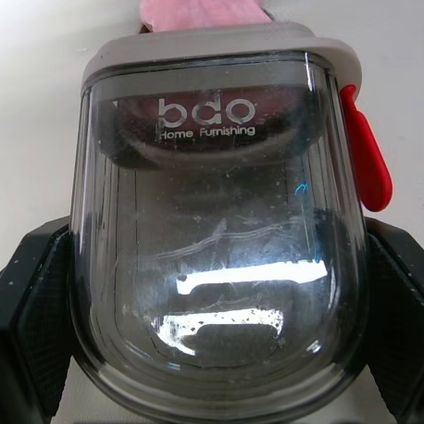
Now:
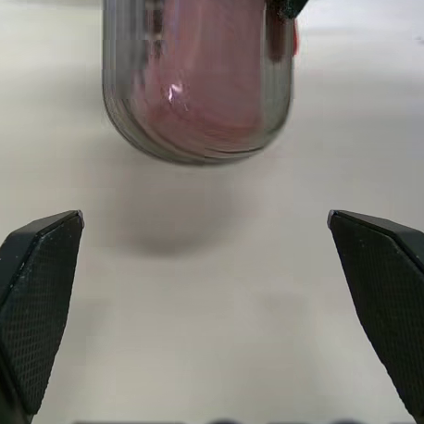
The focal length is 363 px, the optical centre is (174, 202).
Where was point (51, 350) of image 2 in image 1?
on the gripper
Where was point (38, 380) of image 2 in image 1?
on the gripper
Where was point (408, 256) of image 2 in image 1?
on the gripper
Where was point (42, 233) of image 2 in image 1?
on the gripper
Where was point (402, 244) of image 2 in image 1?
on the gripper
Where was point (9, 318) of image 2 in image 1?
on the gripper
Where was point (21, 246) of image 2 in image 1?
on the gripper
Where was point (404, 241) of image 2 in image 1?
on the gripper
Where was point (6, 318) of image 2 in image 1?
on the gripper
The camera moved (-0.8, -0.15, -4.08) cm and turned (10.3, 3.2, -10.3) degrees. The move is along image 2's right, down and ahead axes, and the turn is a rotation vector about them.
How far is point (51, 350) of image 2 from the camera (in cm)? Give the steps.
In image 1: it moves with the camera, so can't triangulate
Depth: about 7.5 cm
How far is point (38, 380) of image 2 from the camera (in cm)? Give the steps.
In image 1: it moves with the camera, so can't triangulate
Depth: about 6.9 cm
